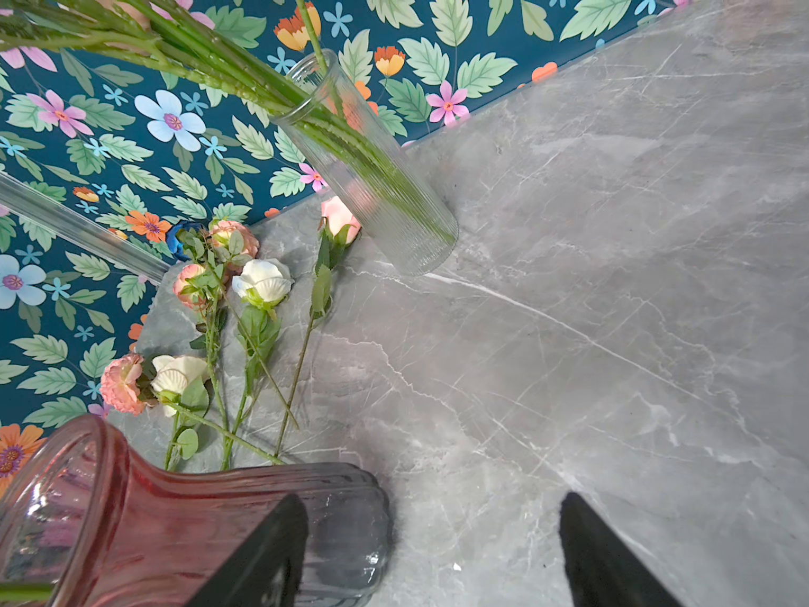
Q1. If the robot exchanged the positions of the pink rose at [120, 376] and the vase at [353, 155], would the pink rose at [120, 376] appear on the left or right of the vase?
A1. Right

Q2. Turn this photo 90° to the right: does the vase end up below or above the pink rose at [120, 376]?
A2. Below

